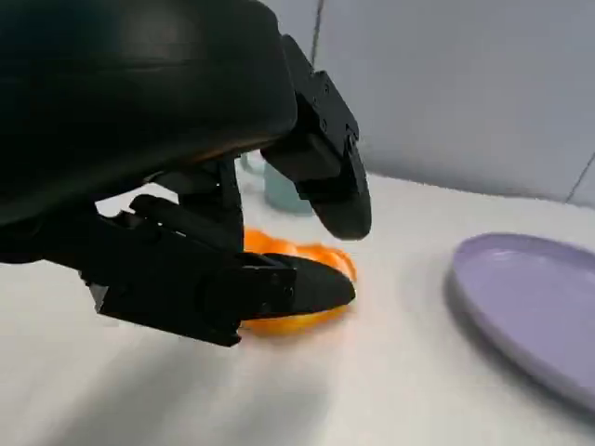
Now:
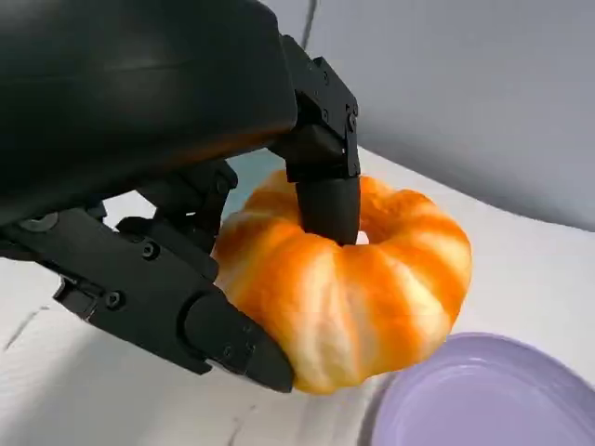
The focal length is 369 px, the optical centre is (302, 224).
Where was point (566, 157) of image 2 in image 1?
[514, 139]
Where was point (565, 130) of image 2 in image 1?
[506, 119]
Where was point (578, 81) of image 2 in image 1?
[500, 82]
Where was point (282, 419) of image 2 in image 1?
[392, 295]
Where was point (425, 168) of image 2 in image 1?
[415, 177]
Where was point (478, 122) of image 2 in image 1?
[444, 129]
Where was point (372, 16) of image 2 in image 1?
[351, 71]
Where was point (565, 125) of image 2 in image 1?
[504, 115]
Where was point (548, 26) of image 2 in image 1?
[468, 52]
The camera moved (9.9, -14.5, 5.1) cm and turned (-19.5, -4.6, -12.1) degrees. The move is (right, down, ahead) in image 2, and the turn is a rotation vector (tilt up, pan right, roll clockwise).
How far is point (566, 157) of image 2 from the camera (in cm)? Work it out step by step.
Match in image 1: (514, 139)
Lens distortion: small
Without the rotation = (514, 139) rotated by (19.5, 4.6, 12.1) degrees = (618, 44)
Shift in y = 44 − 157 = -113 px
Pixels from centre = 44 − 224 = -180 px
Depth = (focal length × move down − pixels from centre × move ahead) ÷ shift = (369 × (-14.5) − (-180) × 5.1) ÷ (-113) = (-5350.5 − (-918)) ÷ (-113) = -4432.5 ÷ (-113) = 39.2 cm
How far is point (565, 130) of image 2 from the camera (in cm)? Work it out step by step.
Match in image 1: (506, 119)
Lens distortion: small
Without the rotation = (506, 119) rotated by (19.5, 4.6, 12.1) degrees = (620, 15)
Shift in y = 15 − 130 = -115 px
Pixels from centre = 15 − 224 = -209 px
Depth = (focal length × move down − pixels from centre × move ahead) ÷ shift = (369 × (-14.5) − (-209) × 5.1) ÷ (-115) = (-5350.5 − (-1065.9)) ÷ (-115) = -4284.6 ÷ (-115) = 37.3 cm
